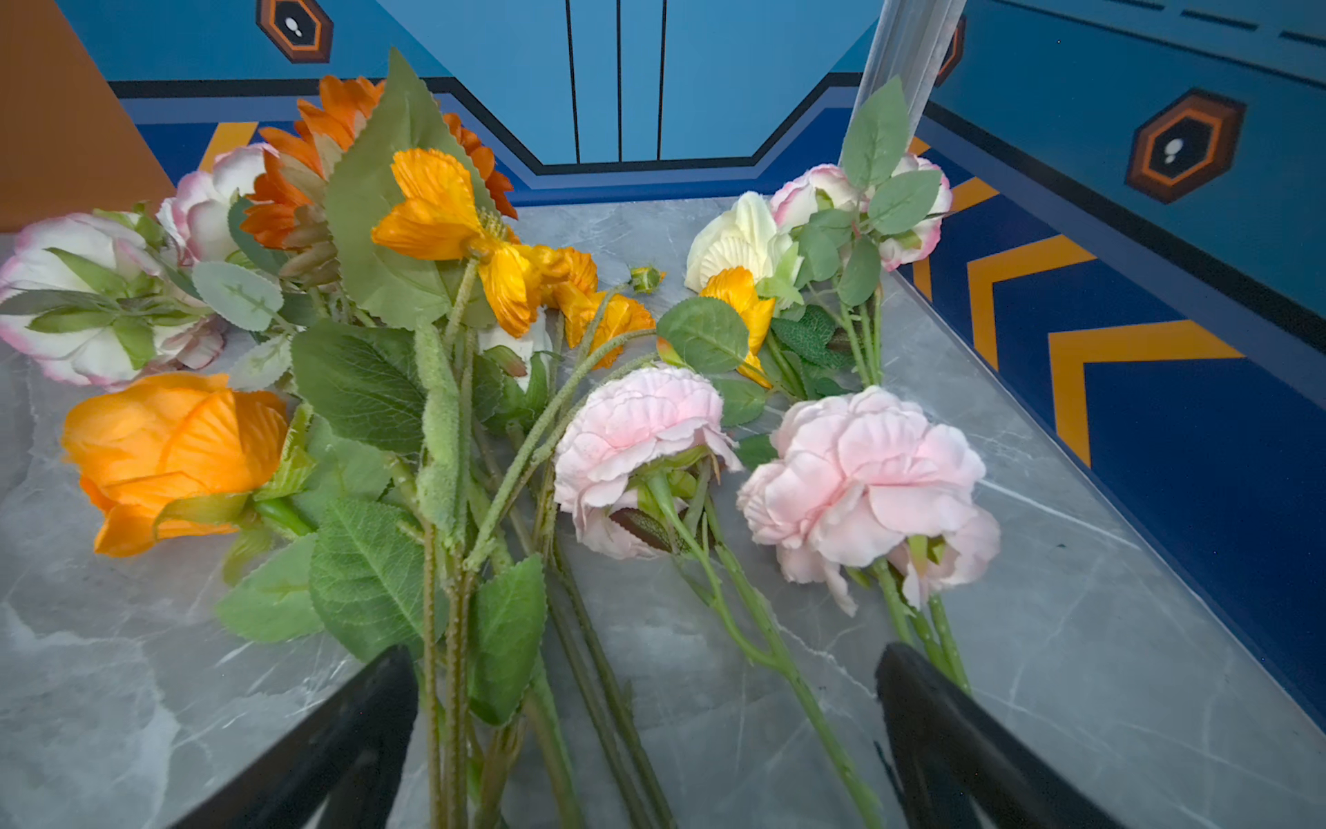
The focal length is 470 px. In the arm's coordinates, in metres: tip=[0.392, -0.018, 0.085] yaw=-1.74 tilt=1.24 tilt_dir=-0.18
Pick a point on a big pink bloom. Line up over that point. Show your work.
Big pink bloom: pixel (872, 476)
Going straight down, the gripper lands at: (636, 746)
Error right in the picture ≈ 0.072 m
Error up in the picture ≈ 0.055 m
Picture right, in the arm's axes = (cos(yaw), sin(yaw)) = (cos(-1.74), sin(-1.74)) = (-0.168, -0.986)
Picture up, in the arm's axes = (-sin(yaw), cos(yaw)) = (0.986, -0.168)
Move = error right × picture right + error up × picture up = 0.072 × (-0.168, -0.986) + 0.055 × (0.986, -0.168) = (0.042, -0.080) m
New position = tip + move = (0.392, -0.018) + (0.042, -0.080) = (0.434, -0.098) m
Distance to move = √(0.042² + (-0.080)²) = 0.090 m
Lined up already (within 0.02 m)? 0.090 ≥ 0.02, so no
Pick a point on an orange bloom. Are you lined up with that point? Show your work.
Orange bloom: pixel (163, 441)
Going straight down, the gripper lands at: (636, 746)
Error right in the picture ≈ -0.170 m
Error up in the picture ≈ 0.079 m
Picture right, in the arm's axes = (cos(yaw), sin(yaw)) = (cos(-1.74), sin(-1.74)) = (-0.168, -0.986)
Picture up, in the arm's axes = (-sin(yaw), cos(yaw)) = (0.986, -0.168)
Move = error right × picture right + error up × picture up = -0.170 × (-0.168, -0.986) + 0.079 × (0.986, -0.168) = (0.106, 0.154) m
New position = tip + move = (0.392, -0.018) + (0.106, 0.154) = (0.498, 0.136) m
Distance to move = √(0.106² + 0.154²) = 0.187 m
Lined up (within 0.02 m)? 0.187 ≥ 0.02, so no
